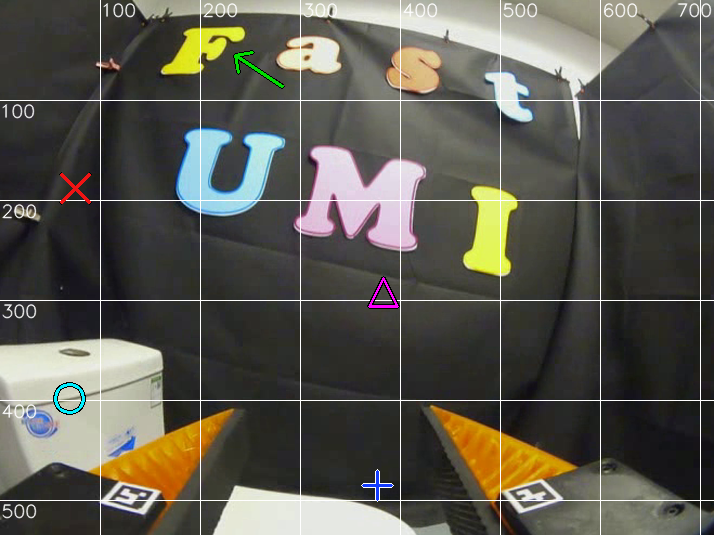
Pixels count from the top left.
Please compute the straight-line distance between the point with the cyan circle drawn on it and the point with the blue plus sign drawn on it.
36.8 inches
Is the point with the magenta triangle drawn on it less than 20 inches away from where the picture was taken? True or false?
false
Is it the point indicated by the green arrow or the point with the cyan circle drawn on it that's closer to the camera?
the point with the cyan circle drawn on it
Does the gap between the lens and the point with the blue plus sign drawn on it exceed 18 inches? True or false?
true
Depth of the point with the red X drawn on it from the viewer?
35.1 inches
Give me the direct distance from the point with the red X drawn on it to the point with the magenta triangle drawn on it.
42.8 inches
